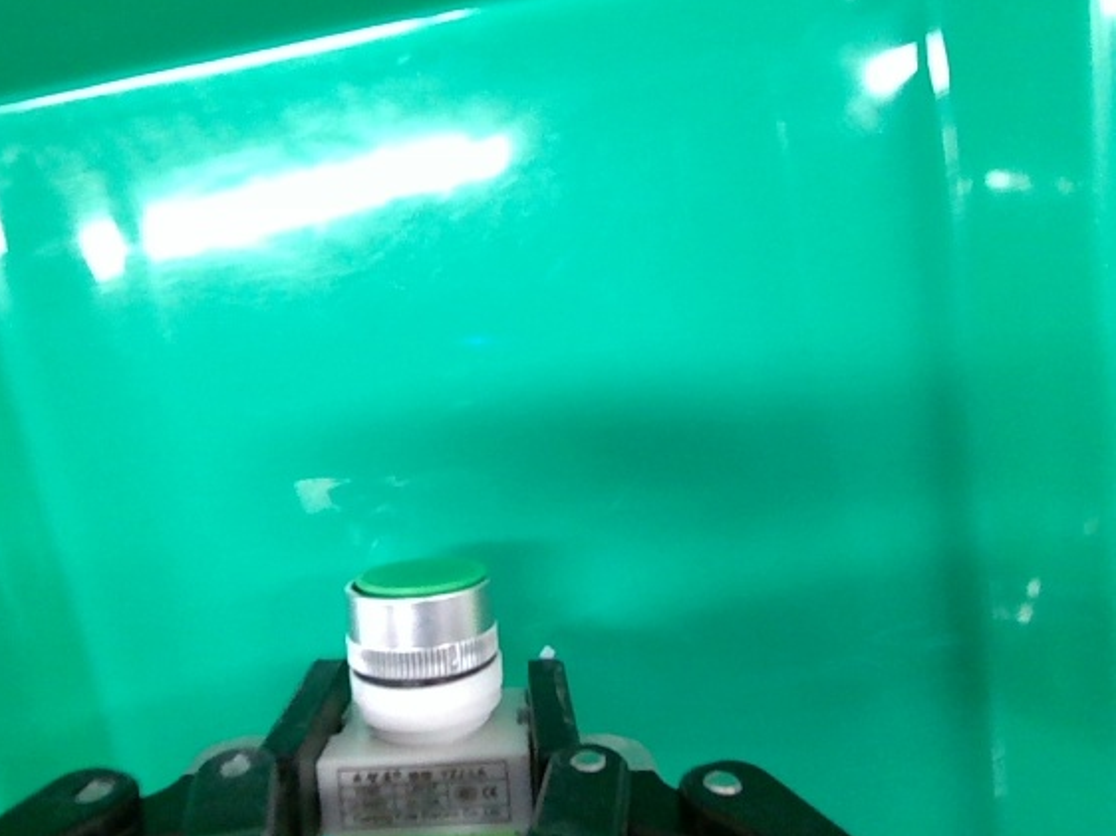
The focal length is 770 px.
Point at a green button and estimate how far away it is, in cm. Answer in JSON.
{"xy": [429, 576], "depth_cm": 14.6}
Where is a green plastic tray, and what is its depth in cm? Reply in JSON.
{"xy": [668, 290], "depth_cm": 17.0}
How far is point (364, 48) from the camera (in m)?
0.164
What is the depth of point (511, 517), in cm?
17.8
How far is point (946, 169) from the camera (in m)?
0.162
